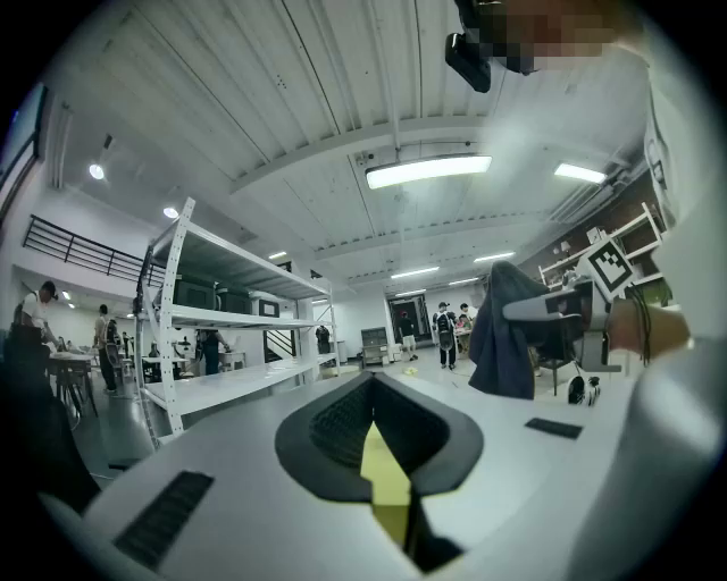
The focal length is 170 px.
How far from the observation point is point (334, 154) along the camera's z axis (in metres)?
1.224

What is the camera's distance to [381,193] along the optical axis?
6.636 ft

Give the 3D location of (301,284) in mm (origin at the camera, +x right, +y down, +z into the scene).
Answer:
(-675, -54, 1750)

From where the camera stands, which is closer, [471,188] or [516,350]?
[516,350]

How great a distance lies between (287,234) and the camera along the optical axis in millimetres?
2429

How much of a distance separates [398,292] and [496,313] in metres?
5.753

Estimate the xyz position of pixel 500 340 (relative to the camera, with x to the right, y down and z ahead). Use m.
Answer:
(0.184, 0.071, 0.193)

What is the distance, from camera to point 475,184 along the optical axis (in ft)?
6.278

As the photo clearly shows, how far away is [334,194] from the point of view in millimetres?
1940

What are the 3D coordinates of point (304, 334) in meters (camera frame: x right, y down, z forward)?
(-0.887, 0.662, 2.400)

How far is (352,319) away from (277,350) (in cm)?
273.4

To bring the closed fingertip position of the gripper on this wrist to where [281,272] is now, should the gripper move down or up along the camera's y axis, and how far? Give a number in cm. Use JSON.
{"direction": "up", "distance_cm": 19.5}

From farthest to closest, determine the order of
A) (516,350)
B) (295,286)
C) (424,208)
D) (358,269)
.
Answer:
(358,269) → (424,208) → (295,286) → (516,350)

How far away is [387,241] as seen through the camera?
2991 millimetres

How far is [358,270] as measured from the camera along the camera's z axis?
4.678m

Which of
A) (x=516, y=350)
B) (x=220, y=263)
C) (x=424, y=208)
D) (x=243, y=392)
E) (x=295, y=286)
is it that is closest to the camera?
(x=516, y=350)

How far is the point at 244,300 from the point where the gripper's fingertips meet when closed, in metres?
1.343

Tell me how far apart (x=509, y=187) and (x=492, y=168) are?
65.2 centimetres

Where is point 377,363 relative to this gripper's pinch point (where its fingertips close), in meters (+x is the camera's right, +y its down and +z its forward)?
(0.398, 2.402, 5.254)

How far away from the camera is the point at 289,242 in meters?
2.481

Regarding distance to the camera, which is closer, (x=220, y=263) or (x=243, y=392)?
(x=243, y=392)

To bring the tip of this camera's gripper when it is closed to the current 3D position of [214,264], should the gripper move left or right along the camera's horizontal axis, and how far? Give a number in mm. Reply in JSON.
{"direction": "left", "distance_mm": 1155}

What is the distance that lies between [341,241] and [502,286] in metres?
3.049

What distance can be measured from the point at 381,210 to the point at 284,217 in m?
1.385

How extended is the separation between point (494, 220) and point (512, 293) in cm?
353.7

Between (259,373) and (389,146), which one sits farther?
(389,146)

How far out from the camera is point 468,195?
2.141 metres
